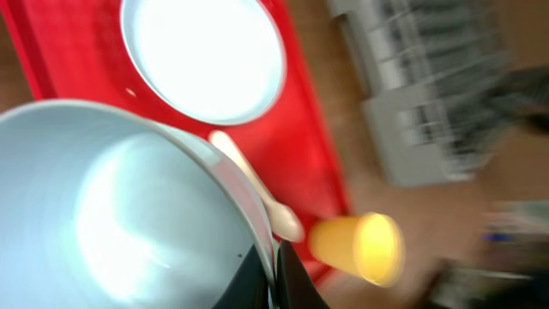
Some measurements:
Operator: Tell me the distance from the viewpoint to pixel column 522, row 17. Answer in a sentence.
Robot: Its depth is about 65.2 cm.
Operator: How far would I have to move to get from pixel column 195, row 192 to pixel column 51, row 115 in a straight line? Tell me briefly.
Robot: Around 5.8 cm, point to point.
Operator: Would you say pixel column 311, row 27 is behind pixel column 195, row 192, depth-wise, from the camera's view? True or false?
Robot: True.
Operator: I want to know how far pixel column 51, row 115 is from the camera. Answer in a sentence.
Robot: The depth is 8.5 cm.
